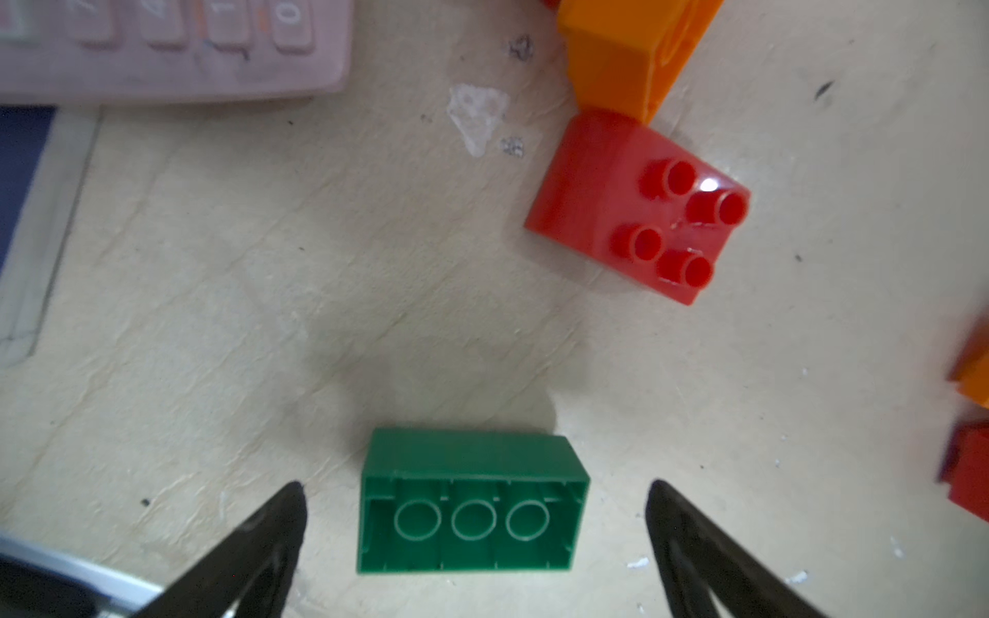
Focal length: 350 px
Along the camera's viewing axis, the green studded plastic brick is 9.9 cm out.
In the wrist view, the vertical jog that puts the tool tip in line with the green studded plastic brick is 0.5 cm down.
